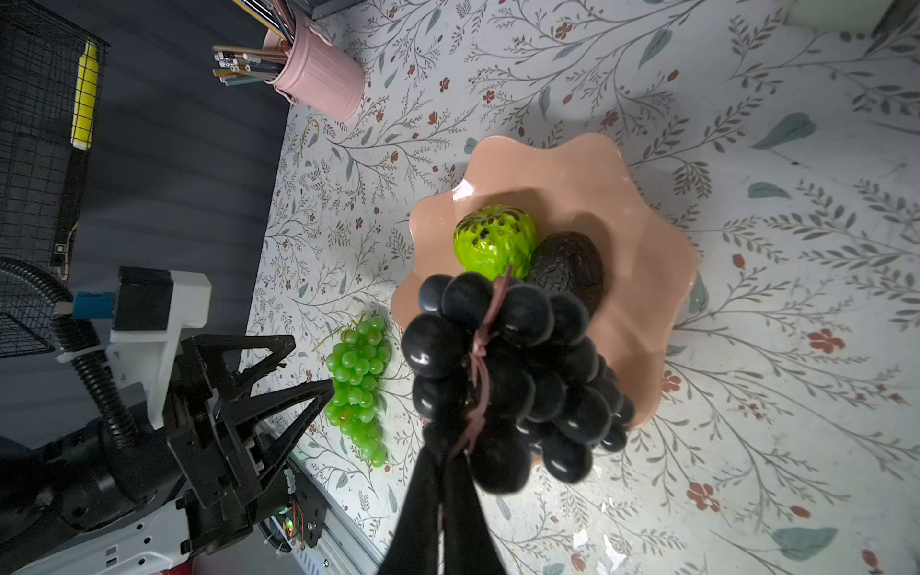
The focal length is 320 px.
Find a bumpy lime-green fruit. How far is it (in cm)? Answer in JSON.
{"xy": [496, 232], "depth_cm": 26.6}
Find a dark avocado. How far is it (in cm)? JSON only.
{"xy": [567, 268], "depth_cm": 24.1}
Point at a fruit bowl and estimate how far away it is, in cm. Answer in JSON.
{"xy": [570, 184], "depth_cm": 27.2}
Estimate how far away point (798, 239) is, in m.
0.216
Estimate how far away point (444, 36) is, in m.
0.417
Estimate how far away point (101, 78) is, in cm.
39.3
